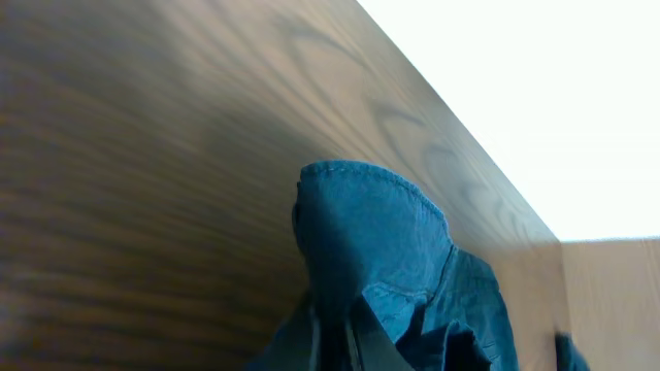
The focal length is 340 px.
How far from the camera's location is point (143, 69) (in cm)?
15.8

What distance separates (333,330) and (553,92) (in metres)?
0.438

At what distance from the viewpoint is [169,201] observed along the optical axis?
0.514 feet

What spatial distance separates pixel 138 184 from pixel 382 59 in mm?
261

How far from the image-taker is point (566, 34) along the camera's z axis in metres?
0.322

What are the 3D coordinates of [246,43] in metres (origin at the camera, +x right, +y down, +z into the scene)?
(-0.053, -0.088, 0.207)

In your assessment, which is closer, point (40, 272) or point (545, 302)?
point (40, 272)

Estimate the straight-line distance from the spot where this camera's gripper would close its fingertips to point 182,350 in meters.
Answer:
0.096

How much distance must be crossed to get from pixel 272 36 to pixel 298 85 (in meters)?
0.035

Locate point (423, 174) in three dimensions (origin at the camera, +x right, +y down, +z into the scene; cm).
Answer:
(9.7, -1.2, 35.9)

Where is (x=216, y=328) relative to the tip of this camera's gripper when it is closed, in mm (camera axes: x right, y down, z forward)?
(-56, 36, 68)

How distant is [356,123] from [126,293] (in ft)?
0.665

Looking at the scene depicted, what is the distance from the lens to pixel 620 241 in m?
0.844

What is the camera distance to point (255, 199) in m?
0.194

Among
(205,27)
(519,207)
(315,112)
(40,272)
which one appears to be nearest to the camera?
(40,272)

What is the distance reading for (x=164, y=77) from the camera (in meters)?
0.165

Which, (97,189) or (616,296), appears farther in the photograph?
(616,296)

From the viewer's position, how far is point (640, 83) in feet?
1.207

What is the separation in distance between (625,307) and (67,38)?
109.8 centimetres

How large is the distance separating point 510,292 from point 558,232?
45.4 centimetres

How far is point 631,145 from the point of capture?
47.4cm

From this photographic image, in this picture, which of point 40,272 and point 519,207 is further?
point 519,207

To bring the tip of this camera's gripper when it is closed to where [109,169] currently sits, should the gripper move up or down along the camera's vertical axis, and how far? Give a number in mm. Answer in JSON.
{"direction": "up", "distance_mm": 41}

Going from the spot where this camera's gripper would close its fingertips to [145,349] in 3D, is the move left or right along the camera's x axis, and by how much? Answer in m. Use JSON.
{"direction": "left", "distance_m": 0.078}

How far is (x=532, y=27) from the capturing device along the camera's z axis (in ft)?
1.049

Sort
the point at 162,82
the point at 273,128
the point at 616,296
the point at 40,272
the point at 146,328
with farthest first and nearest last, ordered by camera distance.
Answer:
the point at 616,296 > the point at 273,128 > the point at 162,82 > the point at 146,328 > the point at 40,272

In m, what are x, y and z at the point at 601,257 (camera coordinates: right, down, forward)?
(0.695, 0.183, 0.855)
